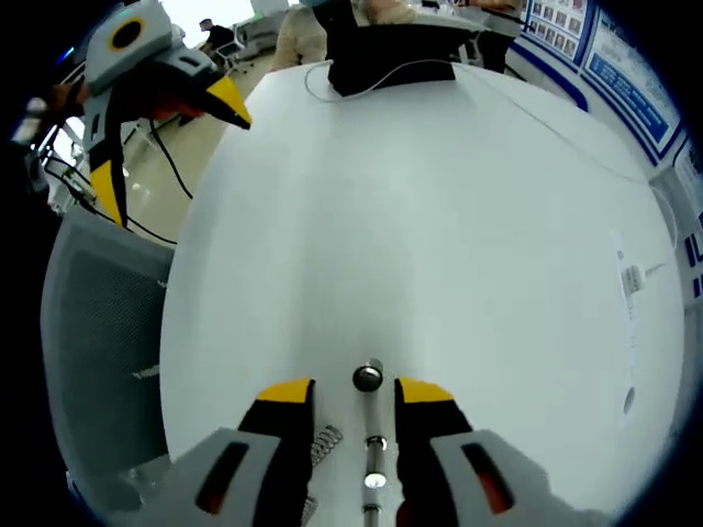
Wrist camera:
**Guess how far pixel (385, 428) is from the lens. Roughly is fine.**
14 cm

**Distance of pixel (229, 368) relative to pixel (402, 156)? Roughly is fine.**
27 cm

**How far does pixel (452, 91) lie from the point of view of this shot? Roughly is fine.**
27 cm

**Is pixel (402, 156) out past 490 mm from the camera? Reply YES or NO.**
NO

